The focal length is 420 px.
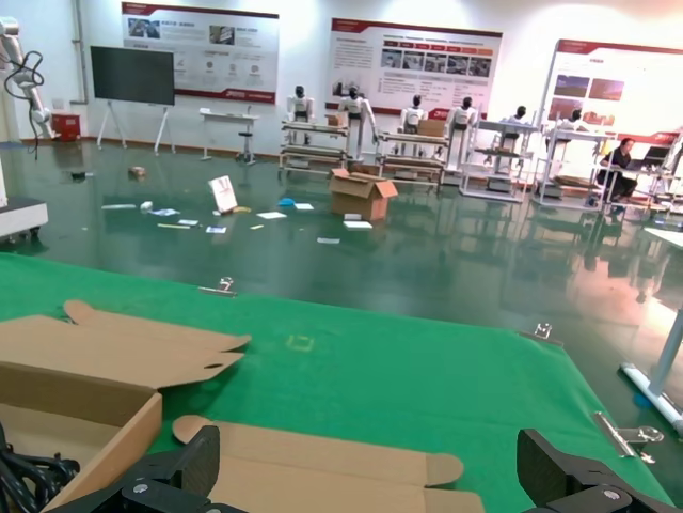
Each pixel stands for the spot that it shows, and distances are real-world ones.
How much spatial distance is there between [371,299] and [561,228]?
10.423 ft

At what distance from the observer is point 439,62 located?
18.841 ft

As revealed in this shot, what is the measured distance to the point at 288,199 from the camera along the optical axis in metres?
4.786

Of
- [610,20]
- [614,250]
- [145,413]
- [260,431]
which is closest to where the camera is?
[145,413]

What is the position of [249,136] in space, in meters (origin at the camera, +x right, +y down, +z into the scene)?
(-1.402, -1.822, 6.187)

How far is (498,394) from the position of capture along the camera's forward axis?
22.97 inches

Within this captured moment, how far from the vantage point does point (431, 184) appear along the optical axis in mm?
6280

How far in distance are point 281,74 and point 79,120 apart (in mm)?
3184

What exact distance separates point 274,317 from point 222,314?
0.297 feet

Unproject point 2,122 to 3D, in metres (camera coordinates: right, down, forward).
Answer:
(-4.581, -1.838, 5.552)

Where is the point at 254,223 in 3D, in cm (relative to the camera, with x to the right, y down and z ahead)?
(-85.9, -34.1, 402.9)

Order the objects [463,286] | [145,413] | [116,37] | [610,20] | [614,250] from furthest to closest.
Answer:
[116,37]
[610,20]
[614,250]
[463,286]
[145,413]

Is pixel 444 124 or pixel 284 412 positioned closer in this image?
pixel 284 412

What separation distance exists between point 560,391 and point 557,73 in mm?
5931

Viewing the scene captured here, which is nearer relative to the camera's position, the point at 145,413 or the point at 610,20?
the point at 145,413

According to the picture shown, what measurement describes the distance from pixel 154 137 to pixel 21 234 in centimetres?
375.5

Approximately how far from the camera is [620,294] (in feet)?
10.245

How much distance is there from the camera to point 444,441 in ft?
1.592

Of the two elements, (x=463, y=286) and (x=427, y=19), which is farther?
(x=427, y=19)

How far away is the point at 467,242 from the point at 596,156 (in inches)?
105.03

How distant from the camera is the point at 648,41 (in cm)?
521.5

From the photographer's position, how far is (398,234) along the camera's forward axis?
4106mm

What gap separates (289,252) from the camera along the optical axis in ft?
11.225
